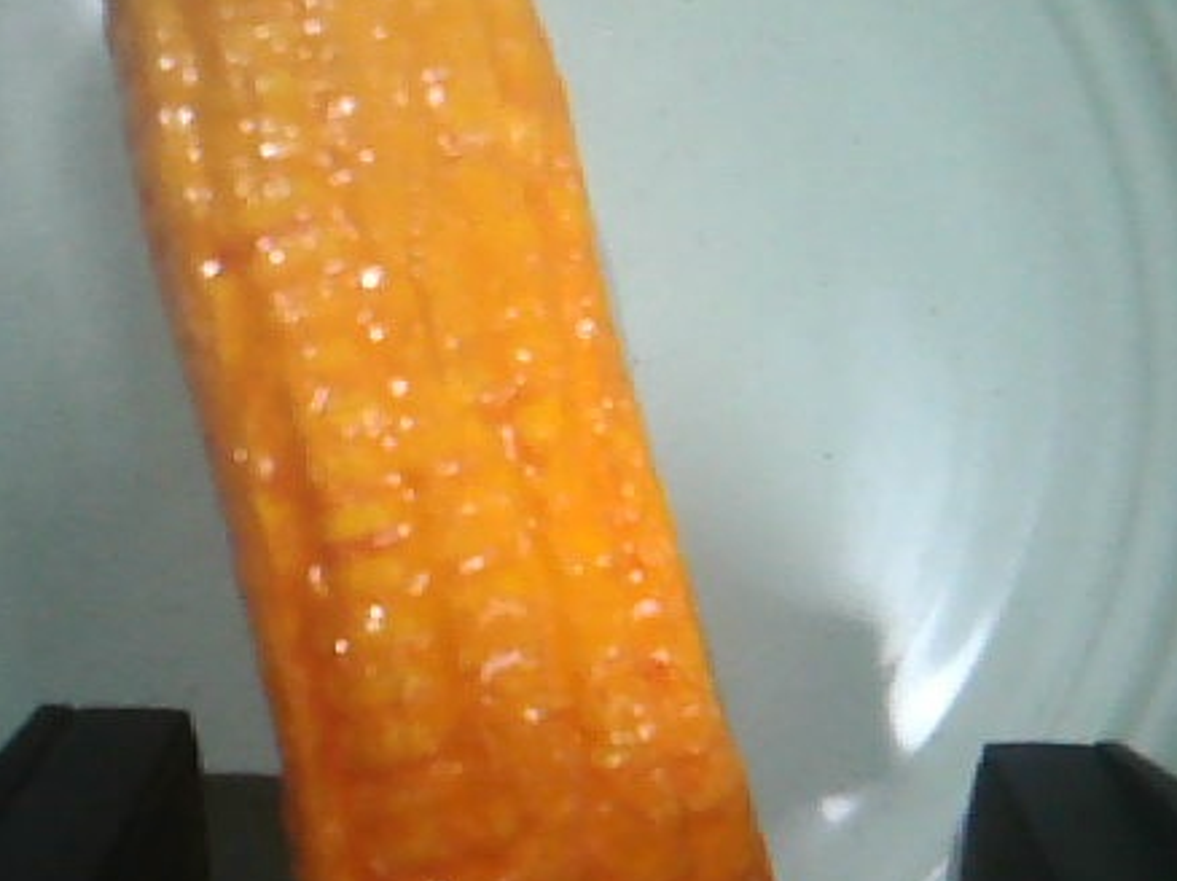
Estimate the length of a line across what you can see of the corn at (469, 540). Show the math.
Actual size ≈ 3.5 cm
Opposite edges: (245, 590), (662, 497)
Apparent size = √((662 − 245)² + (590 − 497)²) = 427 px
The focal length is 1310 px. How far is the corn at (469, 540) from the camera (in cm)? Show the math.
Depth = focal length × actual size ÷ apparent size = 1310 × 3.5 ÷ 427 = 10.7 cm
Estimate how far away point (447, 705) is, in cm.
10.2
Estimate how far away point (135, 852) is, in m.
0.094
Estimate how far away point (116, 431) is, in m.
0.139
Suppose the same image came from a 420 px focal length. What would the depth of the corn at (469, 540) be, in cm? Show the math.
Depth = focal length × actual size ÷ apparent size = 420 × 3.5 ÷ 427 = 3.4 cm
